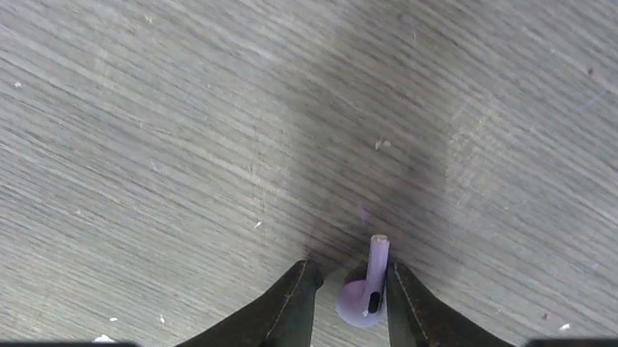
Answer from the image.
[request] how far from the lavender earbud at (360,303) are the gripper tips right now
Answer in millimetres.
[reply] Roughly 12 millimetres
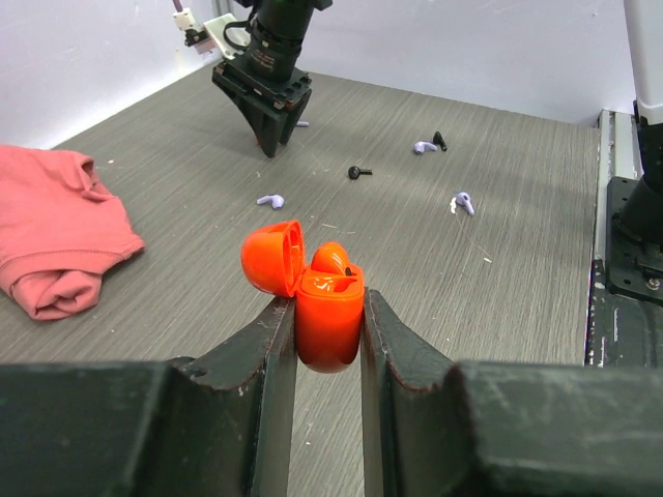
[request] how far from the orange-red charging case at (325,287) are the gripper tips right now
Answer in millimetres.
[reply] Roughly 23 millimetres
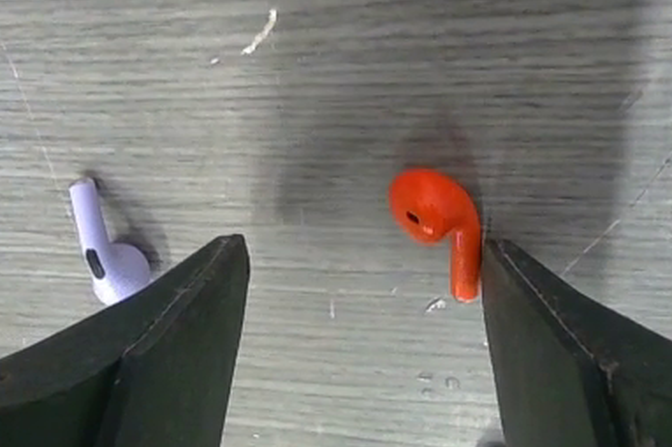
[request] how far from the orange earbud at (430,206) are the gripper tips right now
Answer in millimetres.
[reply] Roughly 19 millimetres
